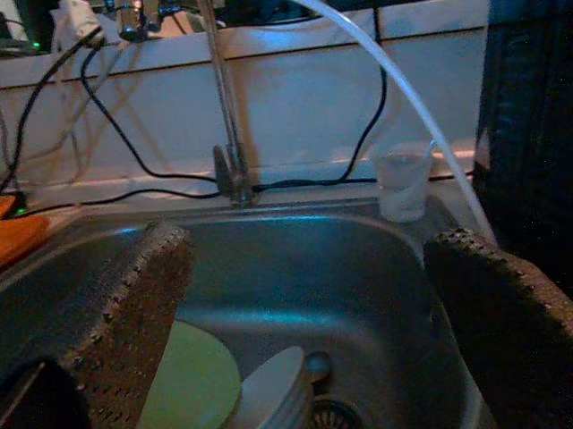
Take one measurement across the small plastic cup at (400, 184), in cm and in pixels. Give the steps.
Actual size ≈ 5.6 cm
Opposite edges: (379, 188), (427, 181)
Size in pixels = √((427 − 379)² + (188 − 181)²) = 49 px
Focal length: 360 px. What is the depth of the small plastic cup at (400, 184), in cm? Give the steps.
Depth = focal length × actual size / size in pixels = 360 × 5.6 / 49 = 41.1 cm
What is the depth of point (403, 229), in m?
0.419
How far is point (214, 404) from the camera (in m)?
0.409
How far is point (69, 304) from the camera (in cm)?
6.2
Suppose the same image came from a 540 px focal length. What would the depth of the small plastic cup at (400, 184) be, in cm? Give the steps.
Depth = focal length × actual size / size in pixels = 540 × 5.6 / 49 = 61.7 cm
